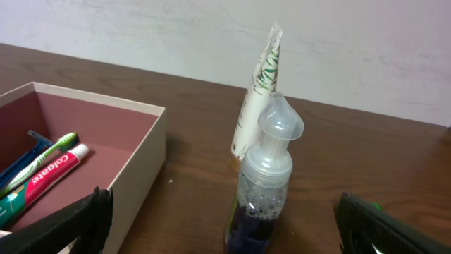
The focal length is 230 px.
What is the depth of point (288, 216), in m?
0.30
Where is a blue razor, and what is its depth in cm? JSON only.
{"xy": [44, 144], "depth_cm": 32.1}
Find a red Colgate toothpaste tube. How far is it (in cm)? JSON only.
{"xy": [29, 191], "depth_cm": 25.0}
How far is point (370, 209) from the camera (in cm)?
7.4
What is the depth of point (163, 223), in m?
0.27
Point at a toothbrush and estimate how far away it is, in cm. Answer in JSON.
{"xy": [66, 141], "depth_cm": 32.4}
